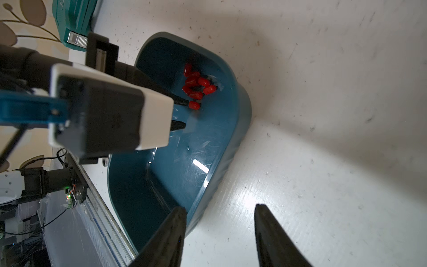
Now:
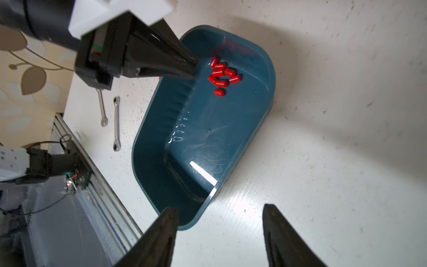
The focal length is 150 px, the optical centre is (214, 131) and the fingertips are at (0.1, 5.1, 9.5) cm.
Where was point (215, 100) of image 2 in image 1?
[191, 114]
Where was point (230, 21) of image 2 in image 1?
[202, 20]
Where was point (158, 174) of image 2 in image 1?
[140, 195]
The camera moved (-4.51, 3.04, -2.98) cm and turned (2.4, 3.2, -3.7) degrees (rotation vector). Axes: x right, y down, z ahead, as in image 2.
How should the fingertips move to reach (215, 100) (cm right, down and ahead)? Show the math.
Match in image 1: (191, 114)
Lens distortion: small
Without the rotation = (191, 114) rotated by (-2.4, -3.2, 3.7) degrees = (183, 118)
Disparity in x = 183 - 215 = -32 px
Pixels from centre = 183 - 214 = -31 px
Depth = (focal length · move right - pixels from centre · move ahead) / disparity = (150 · (-4.51) - (-31) · (-2.98)) / (-32) = (-676.5 - 92.38) / (-32) = -768.88 / (-32) = 24.0 cm
Right of the camera ≈ 0.1 cm
Down from the camera ≈ -4.7 cm
From the fingertips = (right, down, depth) - fingertips = (0.1, -4.7, 24.0) - (0.1, 5.1, 9.5) = (0.0, -9.8, 14.5) cm
Between the fingers? no
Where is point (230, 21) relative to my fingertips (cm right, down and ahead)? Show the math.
Match in image 1: (202, 20)
Lens distortion: small
Without the rotation = (202, 20) rotated by (-2.4, -3.2, 3.7) degrees = (201, 28)
Disparity in x = 201 - 230 = -29 px
Pixels from centre = 201 - 214 = -13 px
Depth = (focal length · move right - pixels from centre · move ahead) / disparity = (150 · (-4.51) - (-13) · (-2.98)) / (-29) = (-676.5 - 38.74) / (-29) = -715.24 / (-29) = 24.7 cm
Right of the camera ≈ 2.5 cm
Down from the camera ≈ -17.0 cm
From the fingertips = (right, down, depth) - fingertips = (2.5, -17.0, 24.7) - (0.1, 5.1, 9.5) = (2.4, -22.1, 15.2) cm
Between the fingers? no
